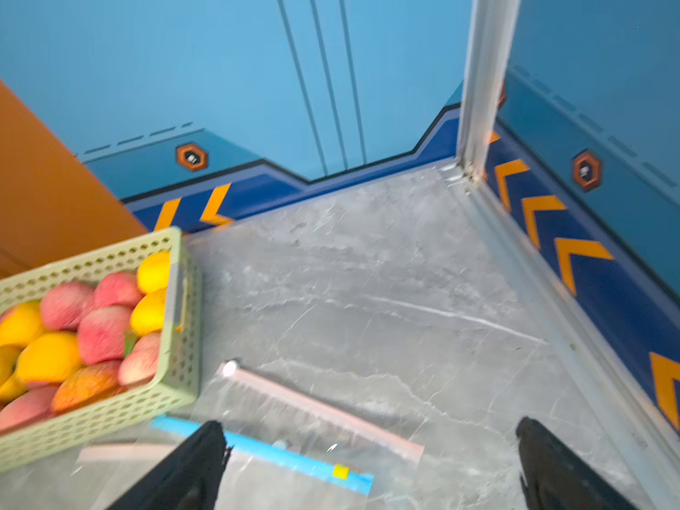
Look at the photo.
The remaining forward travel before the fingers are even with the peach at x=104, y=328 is 0.222 meters.
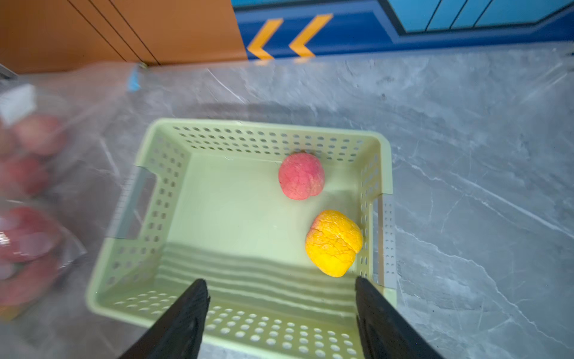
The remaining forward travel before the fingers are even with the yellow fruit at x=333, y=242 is 0.103 meters.
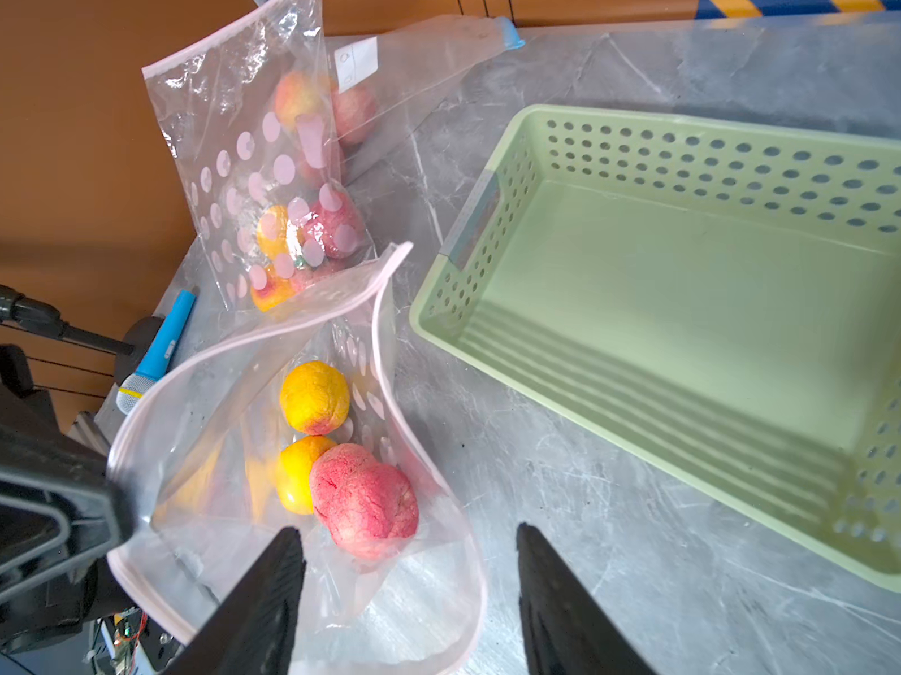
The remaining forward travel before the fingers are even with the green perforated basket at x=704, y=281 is 0.222 meters.
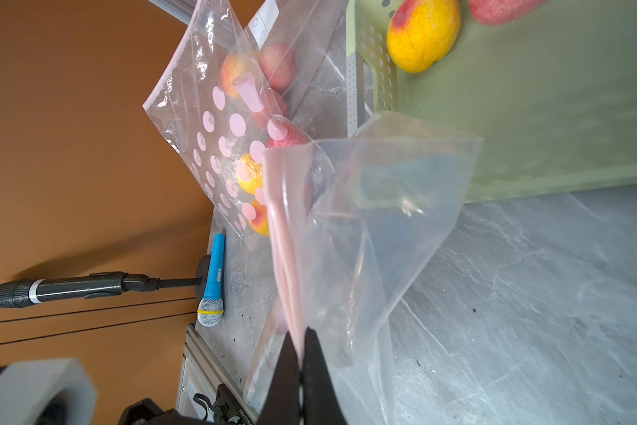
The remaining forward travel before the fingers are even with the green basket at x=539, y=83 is 0.148 meters.
